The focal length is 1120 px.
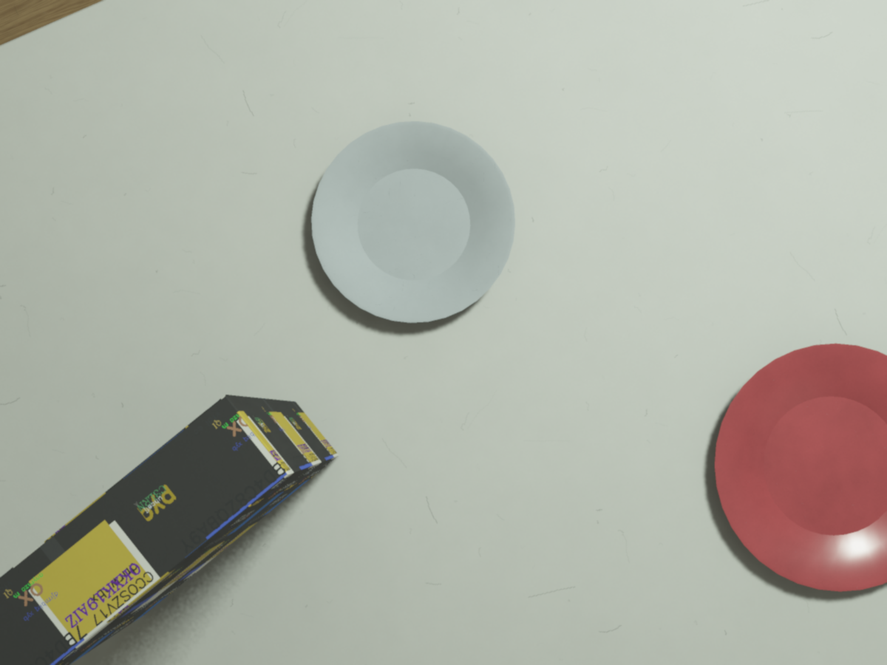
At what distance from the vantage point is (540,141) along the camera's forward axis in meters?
0.907

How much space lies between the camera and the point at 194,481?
597 mm

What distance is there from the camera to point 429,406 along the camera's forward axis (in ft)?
2.922

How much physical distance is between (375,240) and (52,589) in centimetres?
40.0

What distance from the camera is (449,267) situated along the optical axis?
89.5 centimetres

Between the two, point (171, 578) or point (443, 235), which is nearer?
point (171, 578)

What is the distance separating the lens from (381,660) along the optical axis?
87.6 cm

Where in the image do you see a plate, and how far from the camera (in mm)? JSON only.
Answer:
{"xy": [413, 222], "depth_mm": 898}

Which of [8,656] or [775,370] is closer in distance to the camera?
[8,656]

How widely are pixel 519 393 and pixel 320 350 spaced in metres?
0.163

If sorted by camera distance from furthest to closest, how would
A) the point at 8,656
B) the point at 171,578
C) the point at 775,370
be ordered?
the point at 775,370 → the point at 171,578 → the point at 8,656

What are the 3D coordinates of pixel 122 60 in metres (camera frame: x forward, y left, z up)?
(0.911, 0.262, 0.223)

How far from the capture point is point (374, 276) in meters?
0.890

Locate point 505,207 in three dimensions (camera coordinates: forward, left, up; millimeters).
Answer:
(886, -49, 99)

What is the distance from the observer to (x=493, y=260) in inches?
34.79

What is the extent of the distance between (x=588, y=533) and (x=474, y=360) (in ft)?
0.538

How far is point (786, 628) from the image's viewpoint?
878mm

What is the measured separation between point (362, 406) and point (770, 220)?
0.362m
